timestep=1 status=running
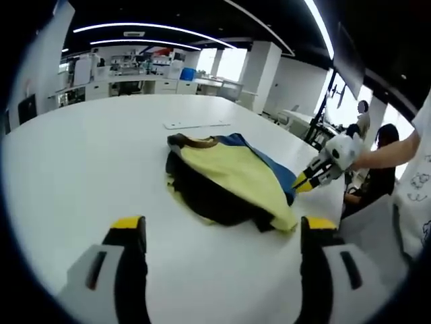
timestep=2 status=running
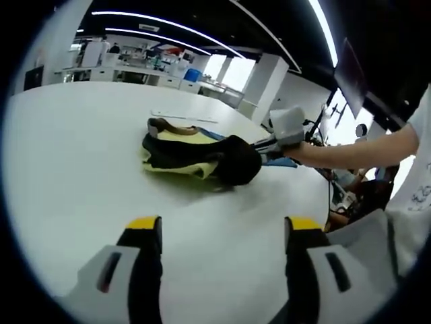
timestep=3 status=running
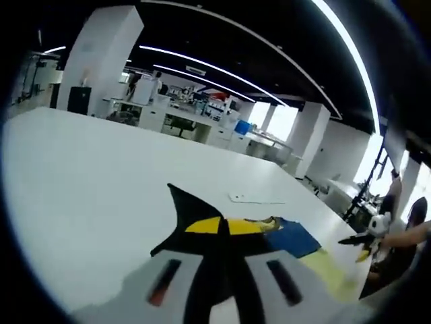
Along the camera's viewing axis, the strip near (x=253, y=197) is 53.6 centimetres out.
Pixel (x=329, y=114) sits 370.8 centimetres from the camera.
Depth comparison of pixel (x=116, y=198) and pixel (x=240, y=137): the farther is pixel (x=240, y=137).
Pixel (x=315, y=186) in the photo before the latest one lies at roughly 49.1 centimetres from the camera.
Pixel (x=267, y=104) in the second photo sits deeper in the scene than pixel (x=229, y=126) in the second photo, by 380.4 centimetres.
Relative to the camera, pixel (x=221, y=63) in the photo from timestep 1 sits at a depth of 561.1 centimetres.
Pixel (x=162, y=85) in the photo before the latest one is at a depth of 198.1 centimetres.
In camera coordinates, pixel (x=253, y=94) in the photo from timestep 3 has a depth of 603.1 centimetres.
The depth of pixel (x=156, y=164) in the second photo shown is 22.2 centimetres.
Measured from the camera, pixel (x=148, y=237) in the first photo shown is 16.4 centimetres away.
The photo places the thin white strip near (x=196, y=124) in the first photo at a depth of 54.4 centimetres.
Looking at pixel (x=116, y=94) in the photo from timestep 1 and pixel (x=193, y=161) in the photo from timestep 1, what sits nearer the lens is pixel (x=193, y=161) in the photo from timestep 1.
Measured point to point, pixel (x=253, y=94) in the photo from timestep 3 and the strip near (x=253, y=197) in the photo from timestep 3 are 645.5 centimetres apart.
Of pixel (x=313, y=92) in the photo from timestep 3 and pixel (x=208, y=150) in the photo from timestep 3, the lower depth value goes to pixel (x=208, y=150) in the photo from timestep 3.
